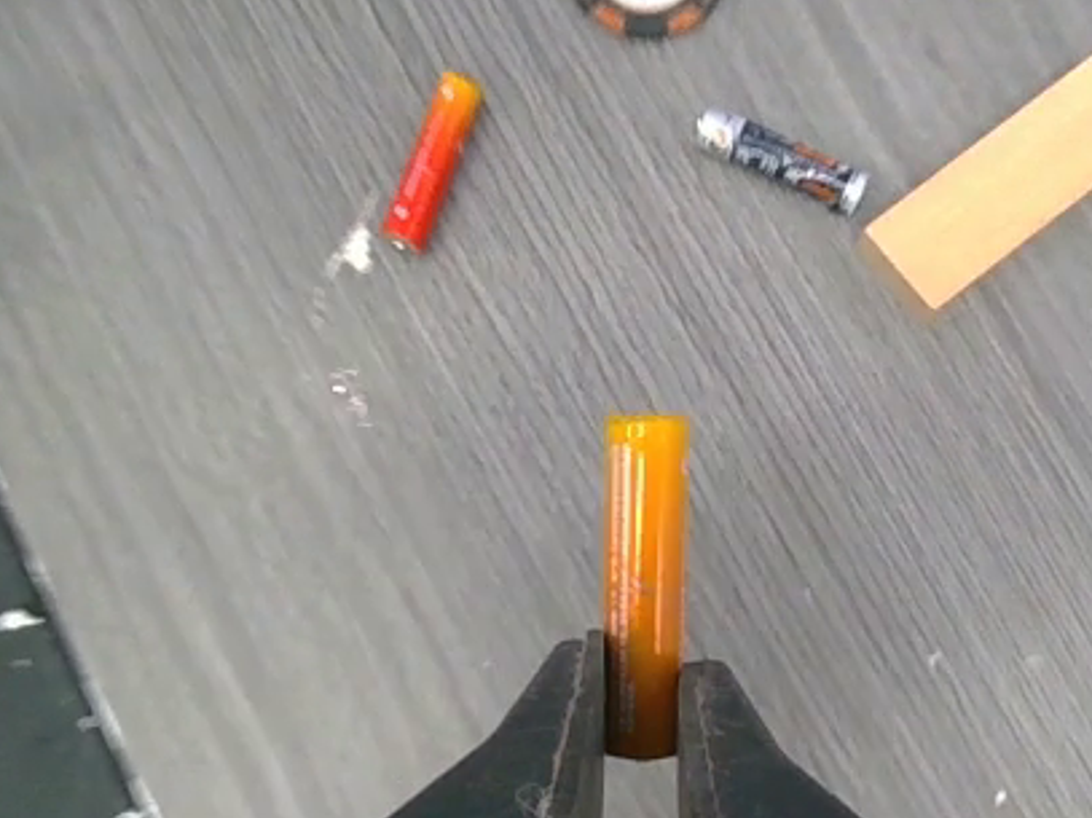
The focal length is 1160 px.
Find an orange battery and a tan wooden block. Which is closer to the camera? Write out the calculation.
Orange battery: at (642, 575), depth ≈ 14.1 cm
Tan wooden block: at (1018, 178), depth ≈ 26.8 cm
Comparison: 14.1 < 26.8
Closer: orange battery
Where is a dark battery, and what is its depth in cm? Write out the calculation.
Location: (782, 162)
Edges: (695, 120), (863, 198)
Size in the image = sqrt((863 - 695)^2 + (198 - 120)^2) = 185 px
Actual size ≈ 4.4 cm
Depth = focal length * actual size / size in the image = 1160 * 4.4 / 185 = 27.6 cm
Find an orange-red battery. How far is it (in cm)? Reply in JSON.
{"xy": [435, 162], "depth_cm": 27.0}
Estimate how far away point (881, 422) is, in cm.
27.4
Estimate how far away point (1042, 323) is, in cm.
27.7
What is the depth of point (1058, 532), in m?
0.271
